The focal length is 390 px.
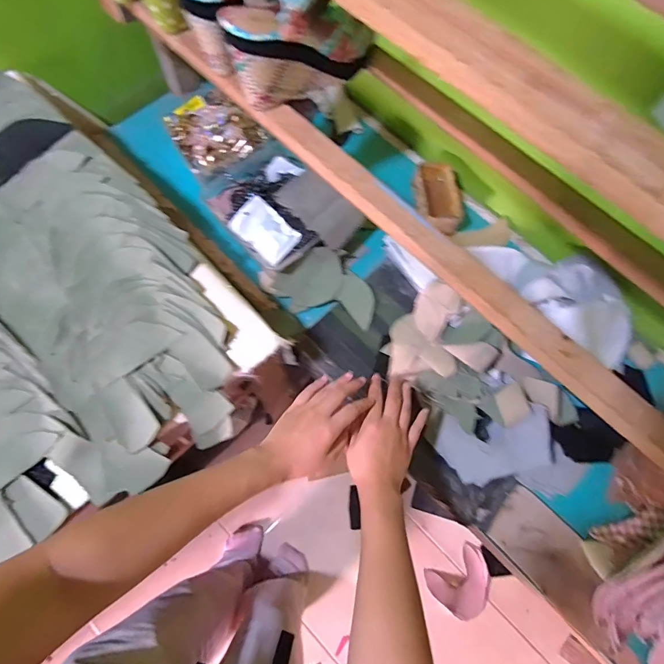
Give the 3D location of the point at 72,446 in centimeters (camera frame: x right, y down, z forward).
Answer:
(-30.7, 13.6, 45.5)

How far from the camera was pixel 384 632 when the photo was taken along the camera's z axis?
304mm

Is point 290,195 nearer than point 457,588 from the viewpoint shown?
Yes

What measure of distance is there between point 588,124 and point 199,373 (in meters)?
0.443

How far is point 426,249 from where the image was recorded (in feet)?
1.415

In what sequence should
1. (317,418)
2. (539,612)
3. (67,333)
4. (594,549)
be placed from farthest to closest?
(539,612) → (594,549) → (67,333) → (317,418)

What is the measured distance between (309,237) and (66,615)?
1.752 feet

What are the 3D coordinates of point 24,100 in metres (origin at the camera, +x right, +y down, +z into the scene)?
(-0.447, -0.335, 0.580)

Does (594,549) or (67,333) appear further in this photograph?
(594,549)

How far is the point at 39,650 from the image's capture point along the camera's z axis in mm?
228

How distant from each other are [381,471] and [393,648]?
6.48 inches

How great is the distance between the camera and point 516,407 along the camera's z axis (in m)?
0.561

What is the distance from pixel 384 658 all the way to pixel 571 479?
0.452m

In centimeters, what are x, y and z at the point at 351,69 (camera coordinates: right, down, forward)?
(2.5, -32.8, 51.0)

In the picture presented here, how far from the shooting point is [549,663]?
40.86 inches

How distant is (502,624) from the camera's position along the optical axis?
1074 millimetres

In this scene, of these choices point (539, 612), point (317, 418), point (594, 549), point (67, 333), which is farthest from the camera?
point (539, 612)

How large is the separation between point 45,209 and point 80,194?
0.052 metres

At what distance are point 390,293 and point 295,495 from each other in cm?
75.7

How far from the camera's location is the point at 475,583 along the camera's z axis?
1.093 m

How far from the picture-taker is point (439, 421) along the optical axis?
0.578 metres

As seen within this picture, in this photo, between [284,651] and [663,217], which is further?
[284,651]

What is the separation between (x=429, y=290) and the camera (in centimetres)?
64.3
